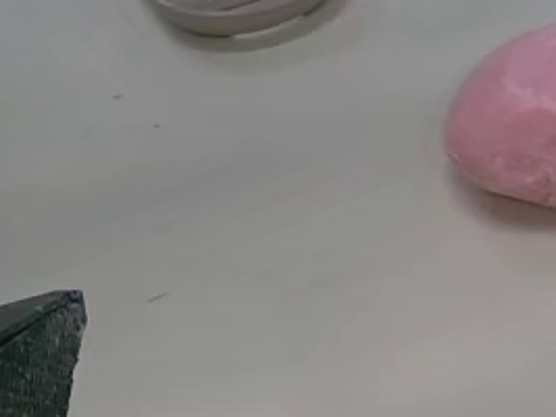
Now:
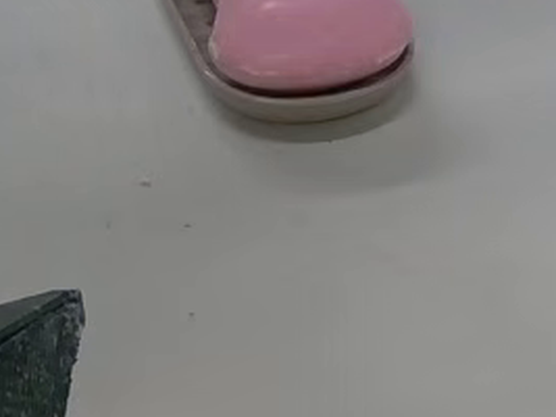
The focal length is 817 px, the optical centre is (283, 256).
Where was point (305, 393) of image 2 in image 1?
[343, 290]
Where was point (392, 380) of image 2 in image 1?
[417, 268]
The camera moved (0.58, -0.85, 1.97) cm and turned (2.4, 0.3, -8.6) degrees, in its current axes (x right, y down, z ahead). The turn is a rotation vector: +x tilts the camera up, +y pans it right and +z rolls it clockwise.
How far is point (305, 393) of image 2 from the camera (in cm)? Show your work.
In image 1: (343, 290)
Lens distortion: small
With the camera's turn undone = (343, 290) rotated by (-2.4, -0.3, 8.6) degrees = (331, 333)
Parallax in y = 333 - 393 = -60 px
Pixels from centre = 333 - 256 = 77 px
Depth = (focal length · move down - pixels from centre · move ahead) / parallax = (817 · (-0.85) - 77 · 1.97) / (-60) = (-694.45 - 151.69) / (-60) = -846.14 / (-60) = 14.1 cm
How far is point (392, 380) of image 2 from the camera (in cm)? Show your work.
In image 1: (417, 268)
Lens distortion: small
With the camera's turn undone = (417, 268) rotated by (-2.4, -0.3, 8.6) degrees = (407, 322)
Parallax in y = 322 - 380 = -58 px
Pixels from centre = 322 - 256 = 66 px
Depth = (focal length · move down - pixels from centre · move ahead) / parallax = (817 · (-0.85) - 66 · 1.97) / (-58) = (-694.45 - 130.02) / (-58) = -824.47 / (-58) = 14.2 cm
